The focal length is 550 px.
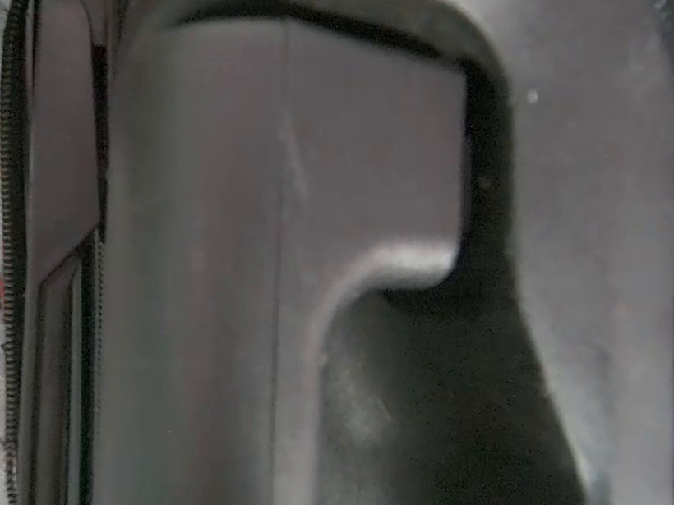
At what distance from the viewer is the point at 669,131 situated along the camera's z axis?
3.42 inches

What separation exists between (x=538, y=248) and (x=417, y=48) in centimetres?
2.8

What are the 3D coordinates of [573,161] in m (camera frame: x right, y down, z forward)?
(0.028, -0.010, 0.080)

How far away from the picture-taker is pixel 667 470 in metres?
0.089

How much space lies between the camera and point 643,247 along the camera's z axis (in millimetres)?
86

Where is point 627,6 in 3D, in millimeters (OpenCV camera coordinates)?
(34, -28, 82)

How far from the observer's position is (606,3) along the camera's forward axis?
81 mm

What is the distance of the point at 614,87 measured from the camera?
0.270ft

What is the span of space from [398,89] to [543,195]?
0.88 inches

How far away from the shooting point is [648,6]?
84mm

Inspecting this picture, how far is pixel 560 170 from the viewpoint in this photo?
0.262 feet

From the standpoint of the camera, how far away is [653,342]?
0.087 m

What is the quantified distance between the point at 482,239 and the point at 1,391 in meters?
0.224

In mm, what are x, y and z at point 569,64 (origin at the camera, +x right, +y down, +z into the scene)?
(27, -21, 79)

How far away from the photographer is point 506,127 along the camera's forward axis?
3.07 inches
